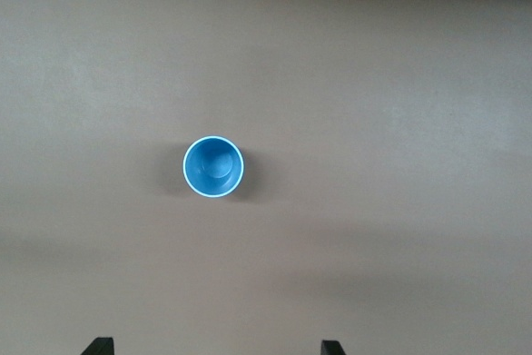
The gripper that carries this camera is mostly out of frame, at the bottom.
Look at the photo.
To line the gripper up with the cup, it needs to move 0.035 metres left.
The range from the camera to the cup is 0.550 metres.
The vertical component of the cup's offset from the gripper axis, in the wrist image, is 0.105 metres up.
